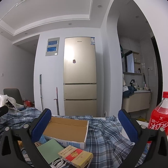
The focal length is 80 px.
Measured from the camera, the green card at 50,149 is 0.17 m away.
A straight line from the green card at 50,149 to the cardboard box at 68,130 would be 0.18 m long.
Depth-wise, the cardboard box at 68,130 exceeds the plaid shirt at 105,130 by 0.05 m.
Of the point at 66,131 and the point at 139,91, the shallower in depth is the point at 66,131.
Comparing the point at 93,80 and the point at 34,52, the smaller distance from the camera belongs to the point at 93,80.
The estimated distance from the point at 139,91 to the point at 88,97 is 1.02 m.
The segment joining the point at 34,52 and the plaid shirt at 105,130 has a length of 3.91 m.
